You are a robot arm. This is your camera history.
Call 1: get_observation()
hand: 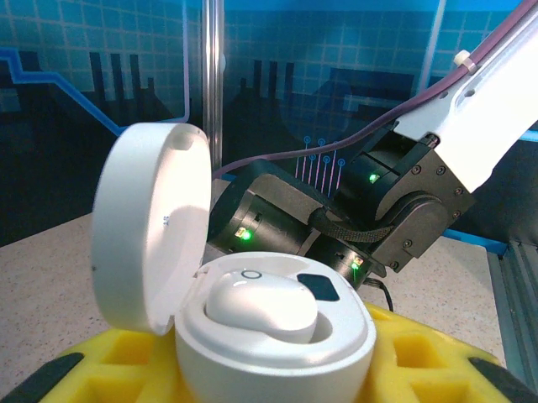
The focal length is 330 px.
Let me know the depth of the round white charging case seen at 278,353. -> About 50mm from the camera.
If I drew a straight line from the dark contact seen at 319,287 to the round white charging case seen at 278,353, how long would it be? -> About 27mm apart.
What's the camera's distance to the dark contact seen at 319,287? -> Estimated at 74mm.
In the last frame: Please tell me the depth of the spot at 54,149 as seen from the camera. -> Approximately 558mm.
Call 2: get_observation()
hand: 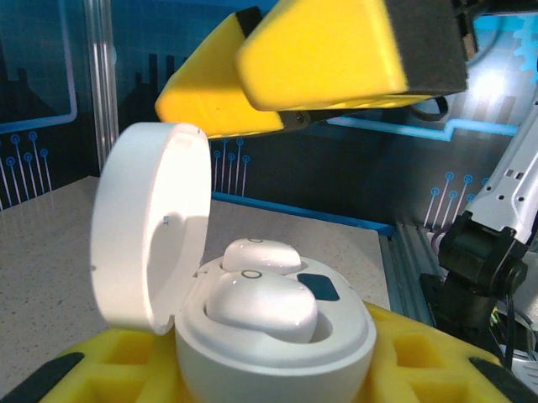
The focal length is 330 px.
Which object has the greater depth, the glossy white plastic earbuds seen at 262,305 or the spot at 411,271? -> The spot at 411,271 lies farther out.
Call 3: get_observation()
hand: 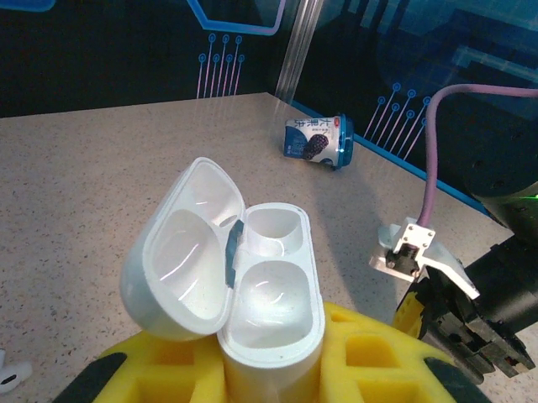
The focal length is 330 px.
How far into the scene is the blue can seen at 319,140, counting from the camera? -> 549mm or so.
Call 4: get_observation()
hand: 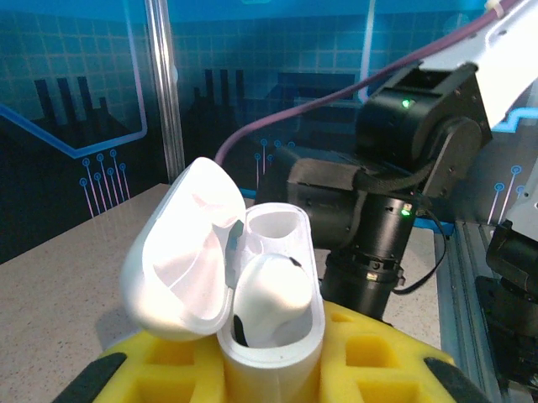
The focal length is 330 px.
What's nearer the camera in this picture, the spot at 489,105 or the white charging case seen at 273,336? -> That would be the white charging case seen at 273,336.
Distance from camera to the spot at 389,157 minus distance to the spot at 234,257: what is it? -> 157mm behind.
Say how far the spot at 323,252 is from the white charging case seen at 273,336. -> The distance is about 551mm.
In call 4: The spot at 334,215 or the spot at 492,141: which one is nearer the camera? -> It's the spot at 334,215.
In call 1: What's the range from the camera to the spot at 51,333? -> 368mm, roughly.
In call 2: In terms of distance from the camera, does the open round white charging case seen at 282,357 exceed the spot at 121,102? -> no
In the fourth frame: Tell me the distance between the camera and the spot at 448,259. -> Depth: 592mm.
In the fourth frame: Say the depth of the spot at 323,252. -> The spot at 323,252 sits about 599mm away.
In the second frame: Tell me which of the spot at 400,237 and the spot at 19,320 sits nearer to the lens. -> The spot at 19,320, it seems.
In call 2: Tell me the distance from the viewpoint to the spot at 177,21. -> About 701mm from the camera.
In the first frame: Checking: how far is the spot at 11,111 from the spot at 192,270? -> 569mm or so.
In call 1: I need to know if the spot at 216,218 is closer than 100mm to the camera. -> no
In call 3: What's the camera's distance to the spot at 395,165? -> I'd say 692mm.
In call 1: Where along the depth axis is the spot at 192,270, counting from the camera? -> It's roughly 87mm from the lens.
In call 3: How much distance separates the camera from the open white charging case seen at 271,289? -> Somewhere near 75mm.
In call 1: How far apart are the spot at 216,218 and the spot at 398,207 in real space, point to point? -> Estimated: 120mm.
